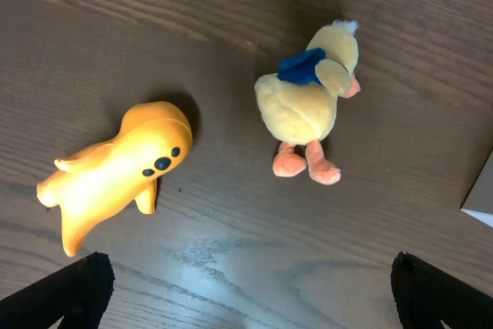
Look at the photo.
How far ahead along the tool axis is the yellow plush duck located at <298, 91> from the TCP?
The yellow plush duck located at <298, 91>: 0.175 meters.
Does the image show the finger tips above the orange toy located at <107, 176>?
No.
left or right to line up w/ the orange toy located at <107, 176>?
left
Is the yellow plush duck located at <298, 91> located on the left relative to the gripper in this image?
No.
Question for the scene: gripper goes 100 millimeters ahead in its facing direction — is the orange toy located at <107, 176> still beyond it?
Yes.
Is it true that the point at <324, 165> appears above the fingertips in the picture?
Yes.
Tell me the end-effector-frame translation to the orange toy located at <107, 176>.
Go 0.114 meters to the left, 0.042 meters down and 0.140 meters forward.
